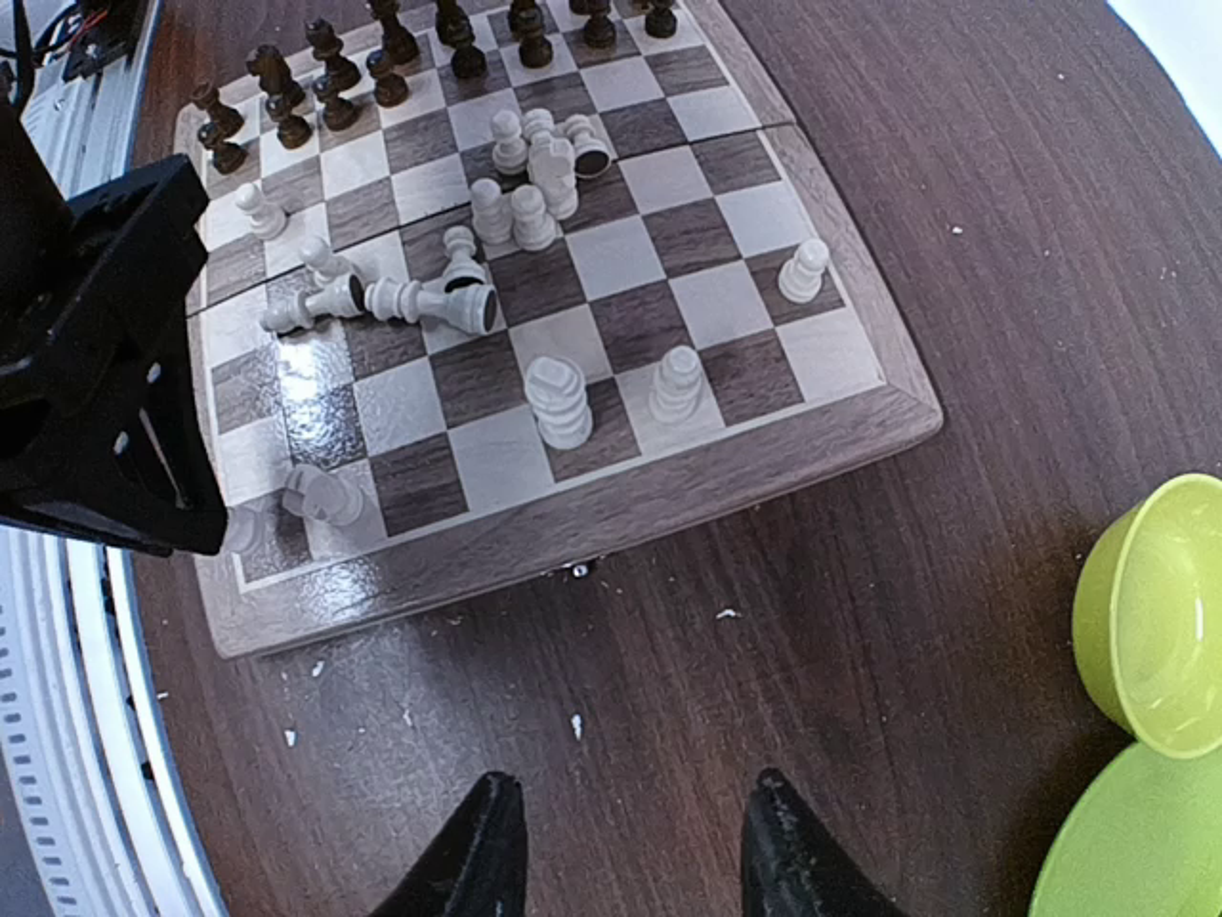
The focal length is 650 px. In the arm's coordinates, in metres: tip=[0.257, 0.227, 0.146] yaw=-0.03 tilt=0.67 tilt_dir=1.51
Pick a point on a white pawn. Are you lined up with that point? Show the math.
White pawn: pixel (558, 396)
Spot straight below the gripper: (622, 700)
Offset right in the picture ≈ -0.018 m
Offset up in the picture ≈ 0.090 m
Picture right, in the arm's axes = (cos(yaw), sin(yaw)) = (cos(-0.03), sin(-0.03)) = (1.000, -0.030)
Picture up, in the arm's axes = (-sin(yaw), cos(yaw)) = (0.030, 1.000)
Move = offset right * picture right + offset up * picture up = -0.018 * (1.000, -0.030) + 0.090 * (0.030, 1.000) = (-0.015, 0.091) m
Goal = tip + move = (0.257, 0.227) + (-0.015, 0.091) = (0.242, 0.318) m
Length of the move = sqrt((-0.015)^2 + 0.091^2) = 0.092 m
Lined up (within 0.02 m)? 0.092 >= 0.02, so no
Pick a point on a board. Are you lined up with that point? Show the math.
Board: pixel (676, 243)
Spot straight below the gripper: (622, 700)
Offset right in the picture ≈ 0.022 m
Offset up in the picture ≈ 0.166 m
Picture right, in the arm's axes = (cos(yaw), sin(yaw)) = (cos(-0.03), sin(-0.03)) = (1.000, -0.030)
Picture up, in the arm's axes = (-sin(yaw), cos(yaw)) = (0.030, 1.000)
Move = offset right * picture right + offset up * picture up = 0.022 * (1.000, -0.030) + 0.166 * (0.030, 1.000) = (0.027, 0.165) m
Goal = tip + move = (0.257, 0.227) + (0.027, 0.165) = (0.284, 0.392) m
Length of the move = sqrt(0.027^2 + 0.165^2) = 0.167 m
Lined up (within 0.02 m)? 0.167 >= 0.02, so no
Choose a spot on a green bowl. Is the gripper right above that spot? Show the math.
Green bowl: pixel (1148, 602)
Spot straight below the gripper: (622, 700)
Offset right in the picture ≈ 0.237 m
Offset up in the picture ≈ 0.017 m
Picture right, in the arm's axes = (cos(yaw), sin(yaw)) = (cos(-0.03), sin(-0.03)) = (1.000, -0.030)
Picture up, in the arm's axes = (-sin(yaw), cos(yaw)) = (0.030, 1.000)
Move = offset right * picture right + offset up * picture up = 0.237 * (1.000, -0.030) + 0.017 * (0.030, 1.000) = (0.238, 0.010) m
Goal = tip + move = (0.257, 0.227) + (0.238, 0.010) = (0.495, 0.237) m
Length of the move = sqrt(0.238^2 + 0.010^2) = 0.238 m
Lined up (within 0.02 m)? 0.238 >= 0.02, so no
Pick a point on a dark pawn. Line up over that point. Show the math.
Dark pawn: pixel (388, 85)
Spot straight below the gripper: (622, 700)
Offset right in the picture ≈ -0.103 m
Offset up in the picture ≈ 0.253 m
Picture right, in the arm's axes = (cos(yaw), sin(yaw)) = (cos(-0.03), sin(-0.03)) = (1.000, -0.030)
Picture up, in the arm's axes = (-sin(yaw), cos(yaw)) = (0.030, 1.000)
Move = offset right * picture right + offset up * picture up = -0.103 * (1.000, -0.030) + 0.253 * (0.030, 1.000) = (-0.095, 0.256) m
Goal = tip + move = (0.257, 0.227) + (-0.095, 0.256) = (0.162, 0.483) m
Length of the move = sqrt((-0.095)^2 + 0.256^2) = 0.273 m
Lined up before moving (within 0.02 m)? 0.273 >= 0.02, so no
